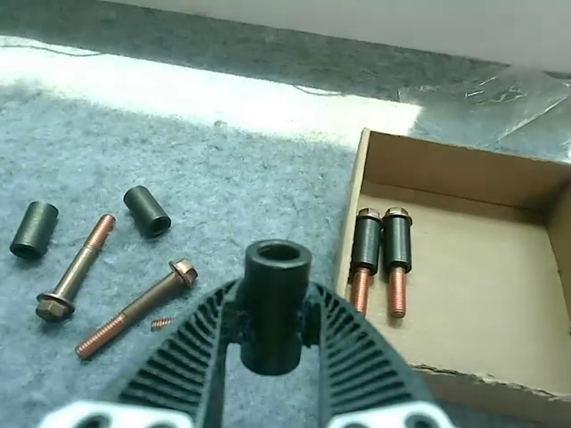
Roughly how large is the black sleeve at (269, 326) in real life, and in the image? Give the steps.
True size ≈ 4.0 cm
Endpoints: (264, 375), (280, 240)
Size in the image = sqrt((280 - 264)^2 + (375 - 240)^2) = 136 px
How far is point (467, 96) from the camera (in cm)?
39.1
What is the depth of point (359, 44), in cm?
44.2
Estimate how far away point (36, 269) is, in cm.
24.9
